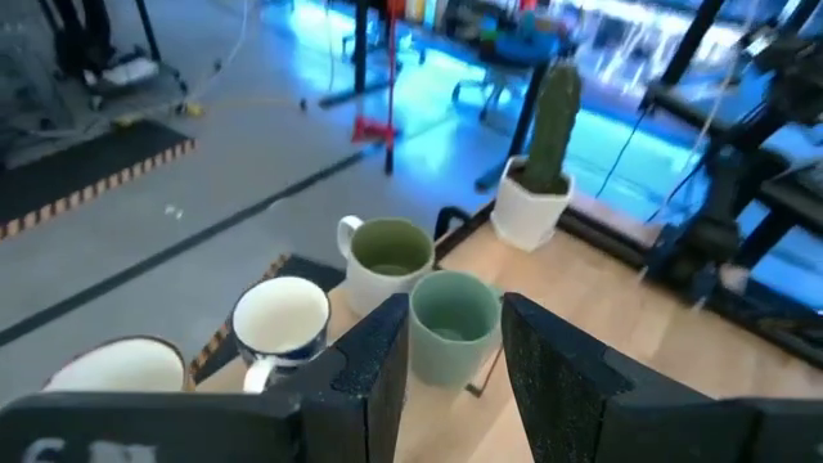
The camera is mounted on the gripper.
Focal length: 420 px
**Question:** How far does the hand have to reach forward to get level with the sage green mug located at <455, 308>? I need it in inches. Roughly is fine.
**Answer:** 12 inches

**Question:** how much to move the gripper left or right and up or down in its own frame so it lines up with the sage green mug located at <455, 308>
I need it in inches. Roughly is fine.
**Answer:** 1 inch to the right, 7 inches down

